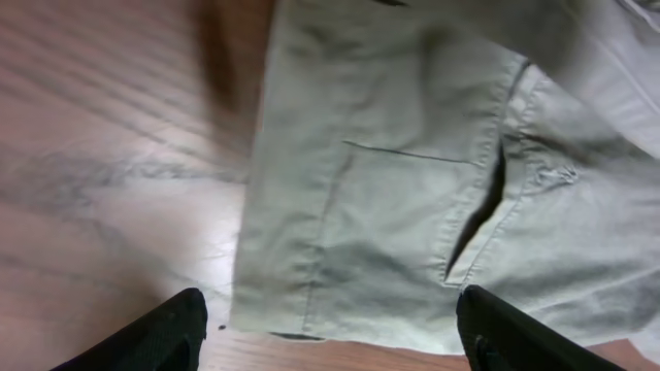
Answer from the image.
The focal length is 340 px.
The dark open pocket slit at column 480, row 223 vs. the khaki trousers at column 414, row 186 — which is nearer the gripper? Reply in plain English. Of the dark open pocket slit at column 480, row 223 and the khaki trousers at column 414, row 186, the manipulator's fingertips sit nearer to the khaki trousers.
